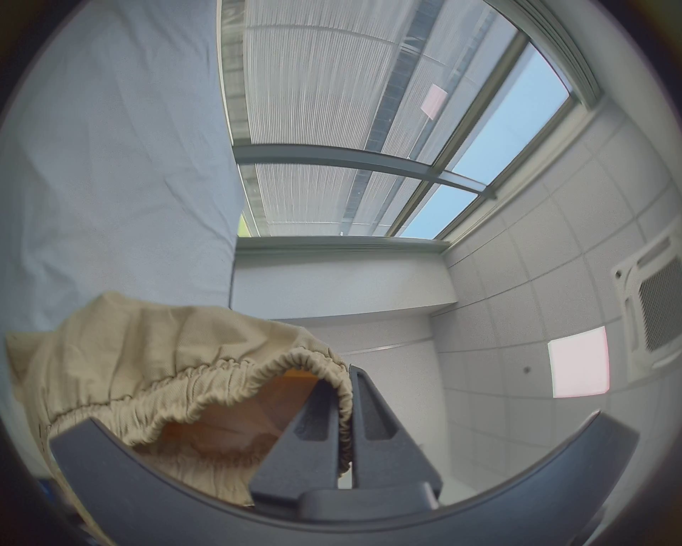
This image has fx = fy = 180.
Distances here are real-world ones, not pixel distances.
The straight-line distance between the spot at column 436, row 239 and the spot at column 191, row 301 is 2.9 m.
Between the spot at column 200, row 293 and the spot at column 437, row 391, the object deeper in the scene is the spot at column 437, row 391.
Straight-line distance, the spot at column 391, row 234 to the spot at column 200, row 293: 2.1 m.
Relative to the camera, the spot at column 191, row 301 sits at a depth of 0.6 m.
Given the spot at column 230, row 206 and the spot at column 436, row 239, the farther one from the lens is the spot at column 436, row 239.
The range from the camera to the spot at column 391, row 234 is 2.3 m.
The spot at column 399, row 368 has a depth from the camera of 2.5 m.
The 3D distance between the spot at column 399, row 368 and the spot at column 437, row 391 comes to 0.8 m.
